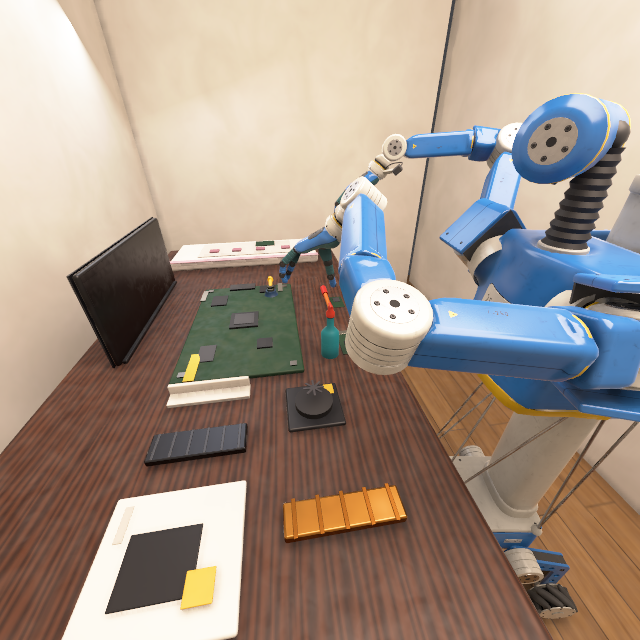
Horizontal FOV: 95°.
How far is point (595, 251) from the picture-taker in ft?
1.705

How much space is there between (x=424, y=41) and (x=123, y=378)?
2.832m

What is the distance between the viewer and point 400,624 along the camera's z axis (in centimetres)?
41.9

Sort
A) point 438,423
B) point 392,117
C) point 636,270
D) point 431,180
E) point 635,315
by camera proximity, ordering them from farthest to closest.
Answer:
point 431,180
point 392,117
point 438,423
point 636,270
point 635,315

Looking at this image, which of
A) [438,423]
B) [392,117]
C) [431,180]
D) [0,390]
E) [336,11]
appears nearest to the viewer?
[0,390]

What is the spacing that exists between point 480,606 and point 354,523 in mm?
206

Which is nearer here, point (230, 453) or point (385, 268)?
point (385, 268)

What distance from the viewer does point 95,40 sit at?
1750mm

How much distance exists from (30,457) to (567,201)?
118.1 cm

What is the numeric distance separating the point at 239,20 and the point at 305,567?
9.170ft

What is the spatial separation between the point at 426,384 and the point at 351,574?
1530mm

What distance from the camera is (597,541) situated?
1.139 metres

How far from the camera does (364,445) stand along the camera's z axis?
0.661 meters

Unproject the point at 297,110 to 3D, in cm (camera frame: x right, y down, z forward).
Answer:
(-16.9, -157.5, 220.3)

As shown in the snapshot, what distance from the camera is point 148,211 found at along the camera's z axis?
2.278 metres

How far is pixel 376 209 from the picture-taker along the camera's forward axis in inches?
20.79

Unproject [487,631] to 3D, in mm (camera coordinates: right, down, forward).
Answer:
(236, 438, 412)

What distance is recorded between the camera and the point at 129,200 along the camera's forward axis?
1991 millimetres

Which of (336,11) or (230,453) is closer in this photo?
(230,453)

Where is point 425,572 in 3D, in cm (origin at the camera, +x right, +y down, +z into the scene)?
(16.9, 40.4, 46.8)

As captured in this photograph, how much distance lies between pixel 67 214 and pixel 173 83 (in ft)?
4.299

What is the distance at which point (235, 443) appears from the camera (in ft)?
2.126

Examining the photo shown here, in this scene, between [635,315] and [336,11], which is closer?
[635,315]
